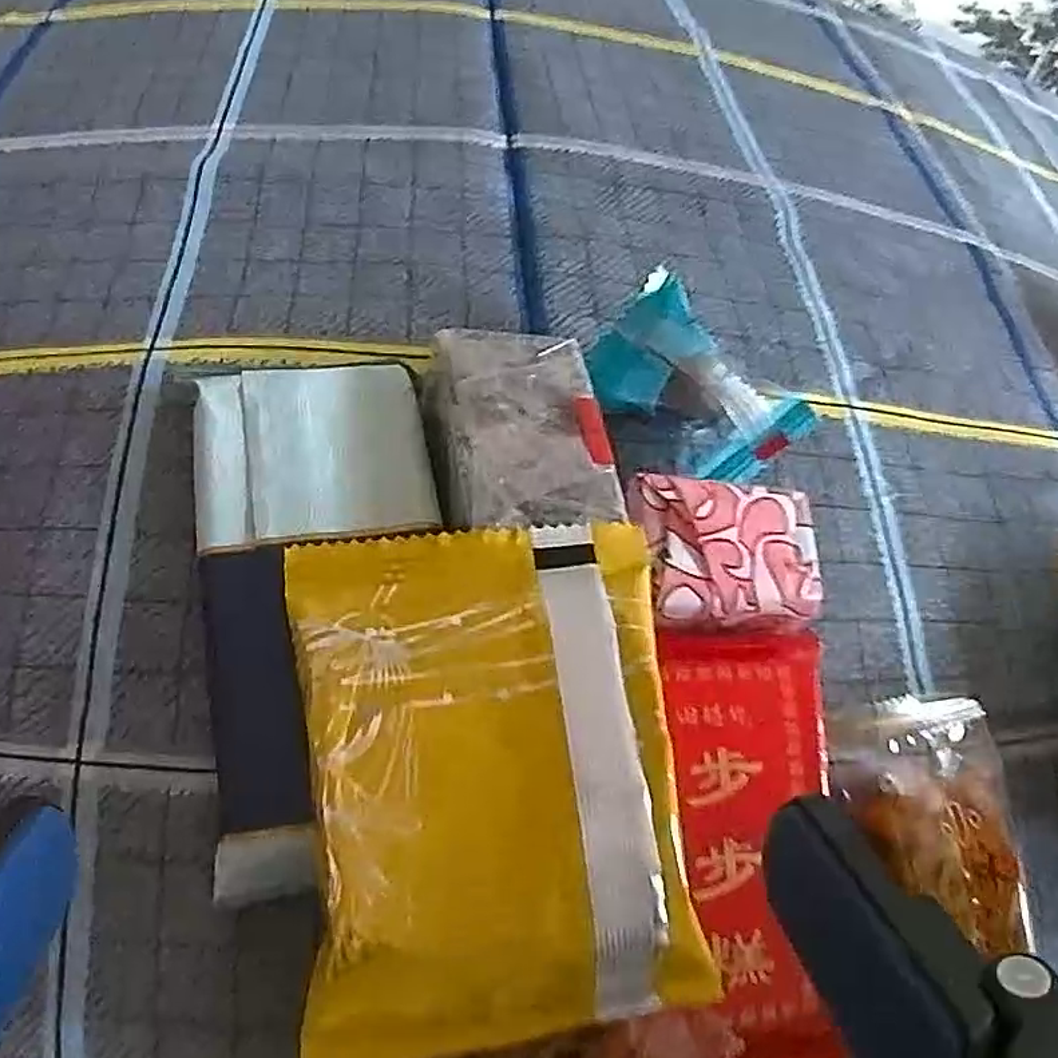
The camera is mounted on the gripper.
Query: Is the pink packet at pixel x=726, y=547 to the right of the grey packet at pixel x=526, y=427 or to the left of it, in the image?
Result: right
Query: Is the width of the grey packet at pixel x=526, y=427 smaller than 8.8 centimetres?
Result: yes
